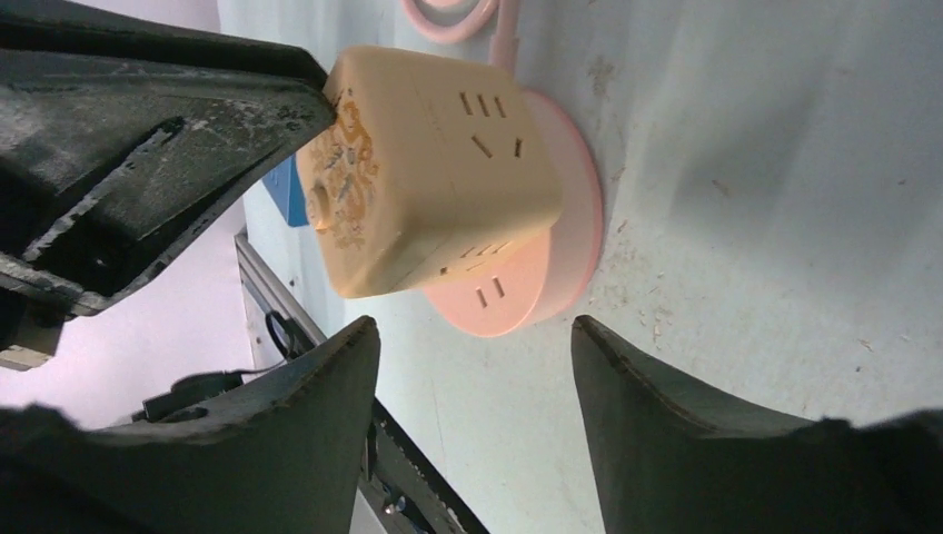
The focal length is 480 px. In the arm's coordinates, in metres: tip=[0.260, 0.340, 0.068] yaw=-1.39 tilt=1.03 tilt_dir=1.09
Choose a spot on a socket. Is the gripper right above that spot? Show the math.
Socket: at (430, 180)
Where the gripper would land: (557, 296)
Error right in the image ≈ 0.010 m (measured parallel to the ground, though from here the point appears left of the landing spot)
Error up in the image ≈ 0.048 m
Image right, in the arm's axes = (cos(yaw), sin(yaw)) = (cos(-1.39), sin(-1.39)) = (0.180, -0.984)
Image up, in the arm's axes = (-sin(yaw), cos(yaw)) = (0.984, 0.180)
Move = error right · image right + error up · image up = 0.010 · (0.180, -0.984) + 0.048 · (0.984, 0.180) = (0.049, -0.001) m
Target = tip + move = (0.260, 0.340) + (0.049, -0.001) = (0.309, 0.339) m
Distance to move = √(0.049² + (-0.001)²) = 0.049 m
Lined up (within 0.02 m)? 0.049 ≥ 0.02, so no
